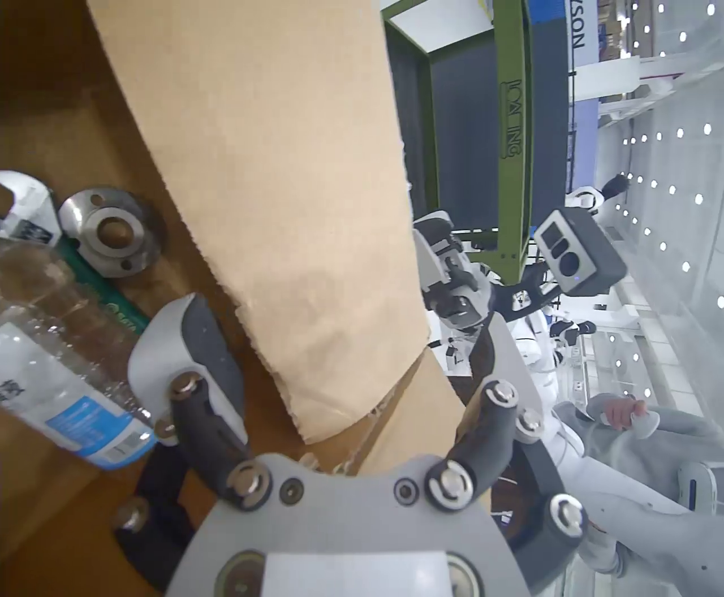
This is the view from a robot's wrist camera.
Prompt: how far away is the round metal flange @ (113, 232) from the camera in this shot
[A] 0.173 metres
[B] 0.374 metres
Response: A

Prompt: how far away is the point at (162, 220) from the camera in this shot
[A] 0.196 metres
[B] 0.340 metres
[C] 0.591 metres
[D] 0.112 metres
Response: A

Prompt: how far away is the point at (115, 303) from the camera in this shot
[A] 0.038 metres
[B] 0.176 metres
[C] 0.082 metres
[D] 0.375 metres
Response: B

